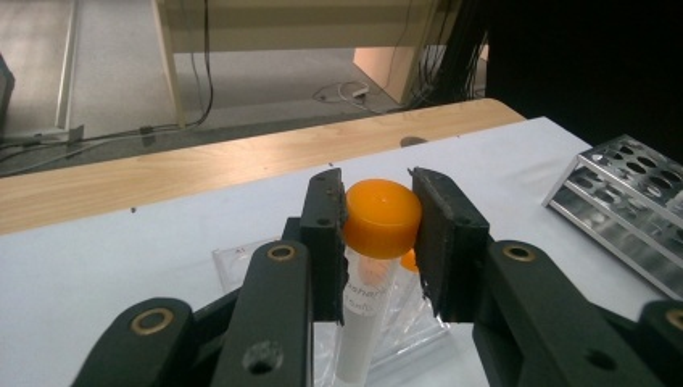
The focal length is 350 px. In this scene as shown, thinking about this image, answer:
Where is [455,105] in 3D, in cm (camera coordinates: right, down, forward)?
(19.6, -14.8, 59.2)

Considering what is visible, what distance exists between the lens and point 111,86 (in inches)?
67.36

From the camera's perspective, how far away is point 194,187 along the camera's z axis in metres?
0.364

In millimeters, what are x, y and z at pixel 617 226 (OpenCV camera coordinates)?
(289, 35, 359)

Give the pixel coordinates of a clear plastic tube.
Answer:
(366, 307)

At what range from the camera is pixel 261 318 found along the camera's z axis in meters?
0.055

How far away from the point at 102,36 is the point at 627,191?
2656mm

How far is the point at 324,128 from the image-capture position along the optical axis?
0.485 m

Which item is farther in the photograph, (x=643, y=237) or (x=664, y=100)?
(x=664, y=100)

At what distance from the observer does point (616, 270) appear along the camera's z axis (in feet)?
1.113

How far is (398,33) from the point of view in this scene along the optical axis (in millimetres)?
1610

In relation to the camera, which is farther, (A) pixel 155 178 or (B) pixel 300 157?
(B) pixel 300 157

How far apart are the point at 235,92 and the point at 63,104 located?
75.3cm

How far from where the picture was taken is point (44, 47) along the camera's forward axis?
74.39 inches

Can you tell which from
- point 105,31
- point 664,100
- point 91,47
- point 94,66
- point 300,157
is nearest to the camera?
point 300,157

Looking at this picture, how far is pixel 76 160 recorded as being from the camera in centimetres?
128.8

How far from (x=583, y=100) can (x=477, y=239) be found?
1.270 m

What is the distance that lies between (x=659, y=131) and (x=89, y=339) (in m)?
1.246
